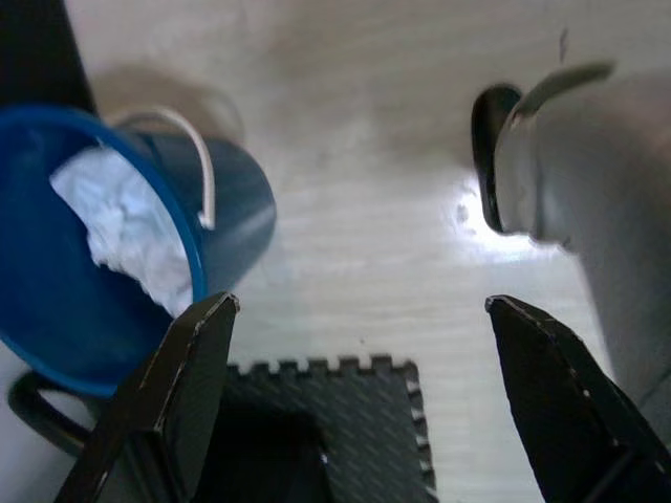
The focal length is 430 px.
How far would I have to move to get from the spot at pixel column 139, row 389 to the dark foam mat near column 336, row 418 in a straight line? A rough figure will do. 67 cm
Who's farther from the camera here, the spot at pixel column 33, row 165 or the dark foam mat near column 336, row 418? the dark foam mat near column 336, row 418
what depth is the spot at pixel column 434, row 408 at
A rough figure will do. 68 cm
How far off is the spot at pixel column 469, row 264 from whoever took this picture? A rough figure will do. 59 cm
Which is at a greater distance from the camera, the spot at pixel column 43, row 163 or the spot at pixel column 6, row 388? the spot at pixel column 6, row 388
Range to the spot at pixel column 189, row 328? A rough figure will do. 8 cm
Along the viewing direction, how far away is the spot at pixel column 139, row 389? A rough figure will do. 7 cm
